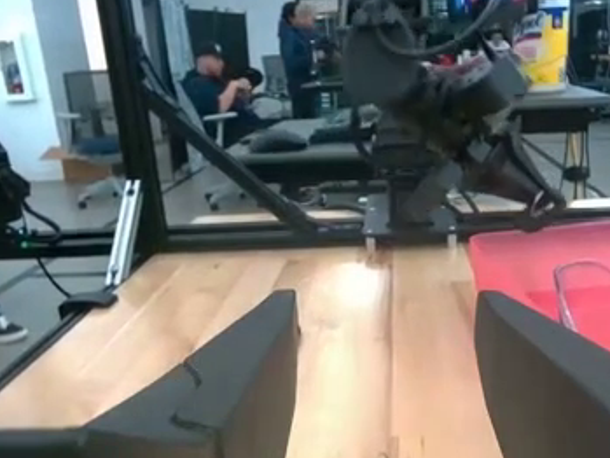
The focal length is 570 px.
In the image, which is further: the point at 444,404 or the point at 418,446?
the point at 444,404

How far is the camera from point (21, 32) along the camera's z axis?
15.298 ft

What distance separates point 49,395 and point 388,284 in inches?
13.76

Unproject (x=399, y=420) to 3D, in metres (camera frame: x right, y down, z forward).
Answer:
(0.068, 0.137, 0.403)

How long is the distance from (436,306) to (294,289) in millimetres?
165

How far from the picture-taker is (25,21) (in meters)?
4.65

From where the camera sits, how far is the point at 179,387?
68mm

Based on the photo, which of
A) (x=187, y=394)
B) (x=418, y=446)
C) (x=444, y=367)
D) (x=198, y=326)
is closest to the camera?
(x=187, y=394)

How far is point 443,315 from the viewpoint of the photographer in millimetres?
552

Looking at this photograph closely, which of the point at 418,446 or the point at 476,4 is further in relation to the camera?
the point at 476,4

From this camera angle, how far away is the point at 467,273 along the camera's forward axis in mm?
645

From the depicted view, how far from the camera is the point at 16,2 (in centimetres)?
460.3

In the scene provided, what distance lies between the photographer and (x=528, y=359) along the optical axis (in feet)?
0.27

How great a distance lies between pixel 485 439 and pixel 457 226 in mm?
408

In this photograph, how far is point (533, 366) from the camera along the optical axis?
0.08 m

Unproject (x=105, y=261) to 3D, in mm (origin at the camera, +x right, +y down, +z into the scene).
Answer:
(-292, 47, 852)

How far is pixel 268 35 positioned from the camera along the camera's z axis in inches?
200.98

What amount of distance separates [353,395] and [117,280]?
392mm

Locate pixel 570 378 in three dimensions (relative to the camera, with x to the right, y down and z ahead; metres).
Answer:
(0.034, 0.019, 0.070)

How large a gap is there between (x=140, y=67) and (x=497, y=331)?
2.402 feet

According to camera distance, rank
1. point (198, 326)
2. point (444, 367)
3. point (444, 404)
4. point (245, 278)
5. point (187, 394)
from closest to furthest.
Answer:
point (187, 394) < point (444, 404) < point (444, 367) < point (198, 326) < point (245, 278)

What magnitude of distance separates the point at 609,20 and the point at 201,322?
5391mm

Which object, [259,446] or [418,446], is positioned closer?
[259,446]
